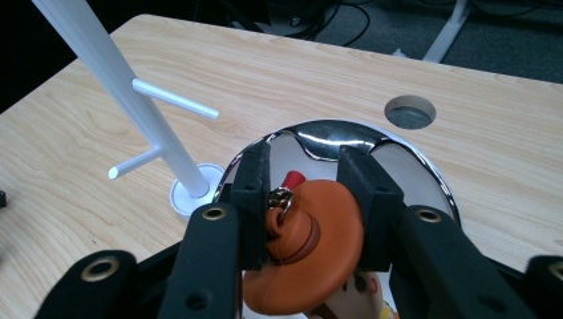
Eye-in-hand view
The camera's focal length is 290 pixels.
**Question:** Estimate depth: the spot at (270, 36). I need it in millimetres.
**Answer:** 429

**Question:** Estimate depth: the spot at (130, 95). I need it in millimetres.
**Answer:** 174

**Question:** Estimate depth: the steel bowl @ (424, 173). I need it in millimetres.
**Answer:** 144

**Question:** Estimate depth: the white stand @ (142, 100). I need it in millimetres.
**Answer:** 181

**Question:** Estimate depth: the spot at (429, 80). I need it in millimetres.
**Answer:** 318

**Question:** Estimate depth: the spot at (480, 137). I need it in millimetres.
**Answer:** 264

